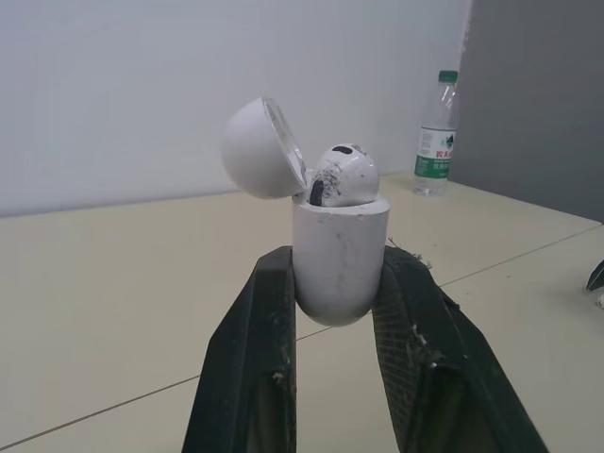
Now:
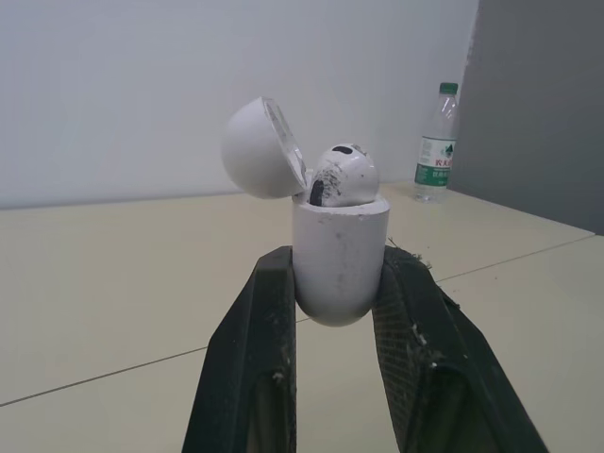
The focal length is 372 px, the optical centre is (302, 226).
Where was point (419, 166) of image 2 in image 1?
[419, 158]
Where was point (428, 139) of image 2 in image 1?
[428, 129]
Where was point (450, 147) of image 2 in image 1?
[451, 138]
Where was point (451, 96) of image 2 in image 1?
[451, 85]
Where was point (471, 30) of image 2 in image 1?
[469, 15]
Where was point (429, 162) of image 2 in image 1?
[430, 154]
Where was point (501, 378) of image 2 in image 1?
on the gripper
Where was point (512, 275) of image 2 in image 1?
[521, 273]
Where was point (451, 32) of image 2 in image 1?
[449, 18]
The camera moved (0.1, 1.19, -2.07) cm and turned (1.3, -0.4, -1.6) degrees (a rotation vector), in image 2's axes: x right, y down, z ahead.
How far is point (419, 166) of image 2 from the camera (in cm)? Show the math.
Same point in image 1: (419, 158)
Lens distortion: small
Corrected for the turn = (419, 158) rotated by (-1.3, 0.4, 1.6) degrees = (423, 170)
Parallax in x = 423 - 419 = 4 px, too small to triangulate
Depth ~ 71.8 cm
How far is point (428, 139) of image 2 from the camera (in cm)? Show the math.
Same point in image 1: (428, 129)
Lens distortion: small
Corrected for the turn = (428, 129) rotated by (-1.3, 0.4, 1.6) degrees = (433, 141)
Parallax in x = 433 - 428 = 5 px, too small to triangulate
Depth ~ 69.4 cm
